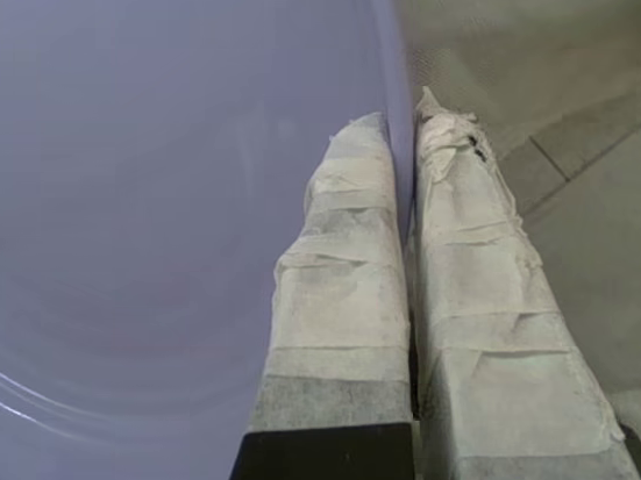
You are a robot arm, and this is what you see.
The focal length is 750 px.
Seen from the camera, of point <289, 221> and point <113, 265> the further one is point <113, 265>.
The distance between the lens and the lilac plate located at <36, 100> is 19.0 cm.
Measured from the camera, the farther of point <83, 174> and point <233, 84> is point <83, 174>.
